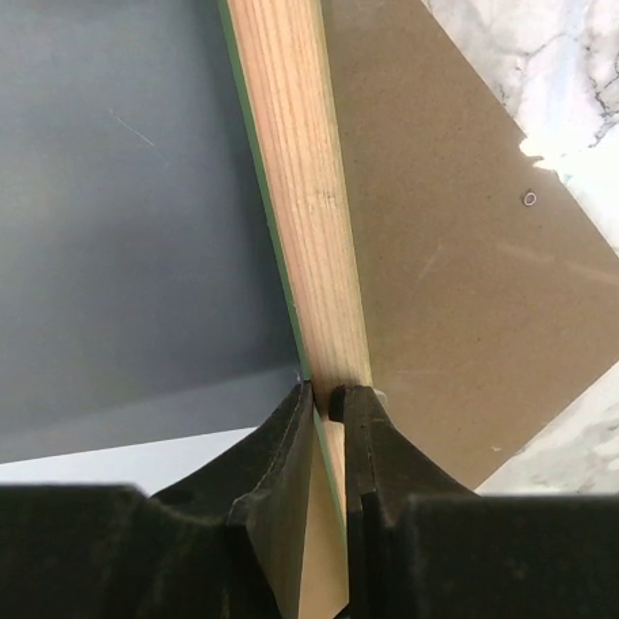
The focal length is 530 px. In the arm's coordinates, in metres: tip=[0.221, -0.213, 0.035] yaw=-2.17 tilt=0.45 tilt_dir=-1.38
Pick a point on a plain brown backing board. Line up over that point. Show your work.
Plain brown backing board: at (502, 304)
Going straight down, the gripper lands at: (330, 391)
Gap right in the image ≈ 0.064 m
Gap up in the image ≈ 0.009 m
Image right, in the arm's axes = (cos(yaw), sin(yaw)) = (cos(-2.17), sin(-2.17)) = (-0.564, -0.826)
Image up, in the arm's axes = (-sin(yaw), cos(yaw)) = (0.826, -0.564)
Move = gap right × image right + gap up × image up = 0.064 × (-0.564, -0.826) + 0.009 × (0.826, -0.564) = (-0.029, -0.058) m
Goal = tip + move = (0.221, -0.213) + (-0.029, -0.058) = (0.192, -0.271) m
Length of the move = √((-0.029)² + (-0.058)²) = 0.065 m
Lined up already (within 0.02 m)? 0.065 ≥ 0.02, so no
